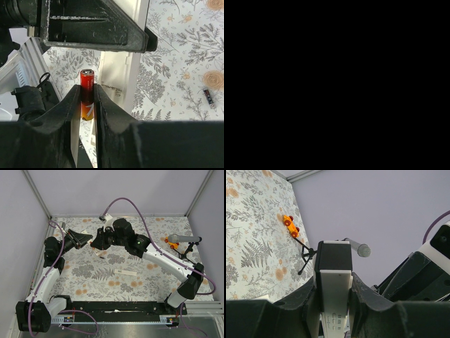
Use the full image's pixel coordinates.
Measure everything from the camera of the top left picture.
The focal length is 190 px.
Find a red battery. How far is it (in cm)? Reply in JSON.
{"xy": [86, 82], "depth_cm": 13.9}
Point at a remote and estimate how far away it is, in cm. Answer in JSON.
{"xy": [114, 72], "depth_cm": 15.6}
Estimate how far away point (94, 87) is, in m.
0.137
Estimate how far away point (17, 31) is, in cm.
67.7
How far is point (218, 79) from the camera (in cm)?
38.2
